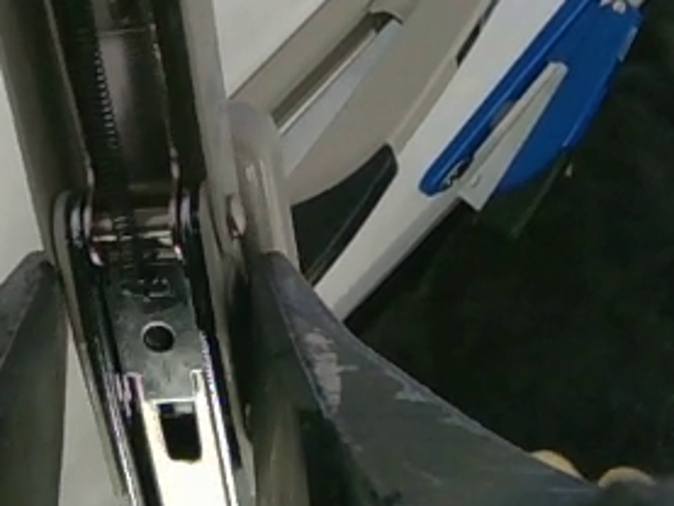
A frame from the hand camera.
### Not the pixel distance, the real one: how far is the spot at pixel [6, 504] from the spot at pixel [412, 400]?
36 millimeters

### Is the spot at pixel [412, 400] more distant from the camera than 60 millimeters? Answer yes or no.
yes

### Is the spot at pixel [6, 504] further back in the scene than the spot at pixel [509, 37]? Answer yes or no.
no

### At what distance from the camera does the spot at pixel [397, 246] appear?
688 millimeters or so.

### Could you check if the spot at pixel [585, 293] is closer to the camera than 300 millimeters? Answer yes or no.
no

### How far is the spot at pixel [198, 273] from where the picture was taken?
It's 129 millimeters away.

